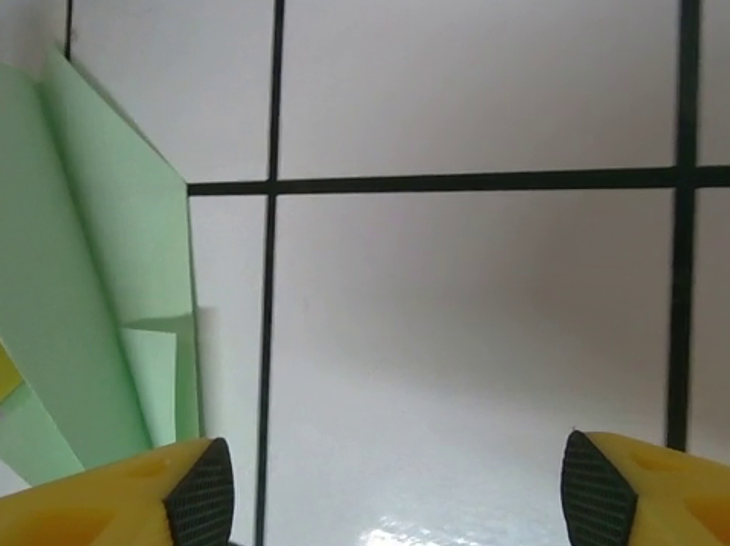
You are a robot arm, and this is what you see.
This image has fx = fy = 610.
* **fingers to the paper plane at 49,269 forward along the approach axis:** 0.096 m
